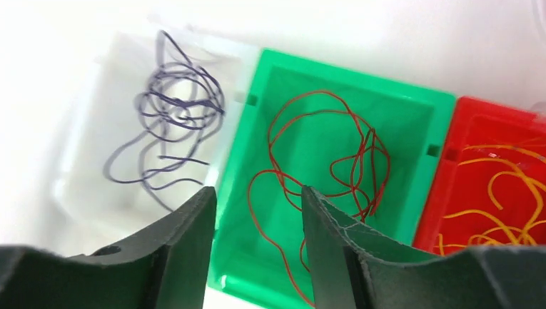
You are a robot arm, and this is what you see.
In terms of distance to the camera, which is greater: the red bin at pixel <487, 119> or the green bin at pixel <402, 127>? Farther: the green bin
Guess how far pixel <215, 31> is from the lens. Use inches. 11.3 in.
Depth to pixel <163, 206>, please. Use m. Maybe 0.282 m.
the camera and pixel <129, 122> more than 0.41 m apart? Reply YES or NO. NO.
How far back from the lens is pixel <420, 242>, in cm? 18.0 cm or so.
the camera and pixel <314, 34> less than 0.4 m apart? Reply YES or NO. YES.
